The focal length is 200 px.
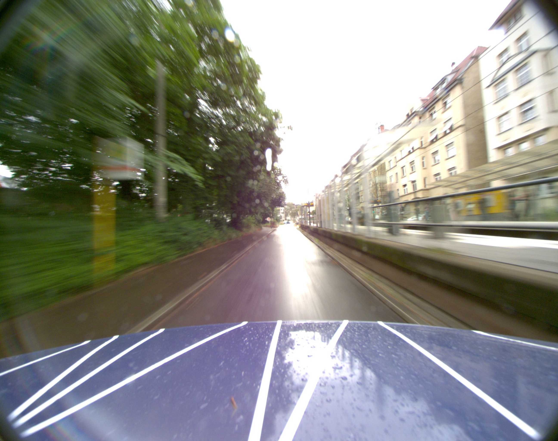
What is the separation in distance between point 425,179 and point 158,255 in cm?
3769

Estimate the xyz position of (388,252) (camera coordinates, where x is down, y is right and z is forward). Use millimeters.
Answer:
(635, 2317, 4202)

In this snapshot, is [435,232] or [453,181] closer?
[435,232]

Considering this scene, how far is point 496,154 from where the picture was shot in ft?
65.3

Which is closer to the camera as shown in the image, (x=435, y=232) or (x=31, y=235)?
(x=435, y=232)

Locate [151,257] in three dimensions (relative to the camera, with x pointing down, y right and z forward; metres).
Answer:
(1.13, -4.16, 6.31)

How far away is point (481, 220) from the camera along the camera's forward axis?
12.4 meters

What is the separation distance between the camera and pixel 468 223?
525 inches

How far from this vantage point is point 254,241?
14587 mm

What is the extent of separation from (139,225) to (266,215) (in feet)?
140

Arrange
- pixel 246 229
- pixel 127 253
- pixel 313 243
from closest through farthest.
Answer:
pixel 127 253, pixel 313 243, pixel 246 229

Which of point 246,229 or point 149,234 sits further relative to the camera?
point 246,229

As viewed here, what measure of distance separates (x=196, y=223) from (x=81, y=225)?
19.3 ft

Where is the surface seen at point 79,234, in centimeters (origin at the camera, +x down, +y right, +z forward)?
(28, -485, 474)

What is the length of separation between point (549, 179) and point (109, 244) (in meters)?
30.2

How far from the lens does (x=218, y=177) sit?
1213 cm

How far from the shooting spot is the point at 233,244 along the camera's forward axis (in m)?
13.3

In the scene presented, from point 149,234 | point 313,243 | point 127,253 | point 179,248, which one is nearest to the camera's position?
point 127,253

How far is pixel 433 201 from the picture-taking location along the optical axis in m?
30.0

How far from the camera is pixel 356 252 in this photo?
6004 millimetres

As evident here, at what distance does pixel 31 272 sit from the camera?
3461 mm

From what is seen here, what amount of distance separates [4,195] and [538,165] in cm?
2102

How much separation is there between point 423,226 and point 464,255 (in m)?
1.03
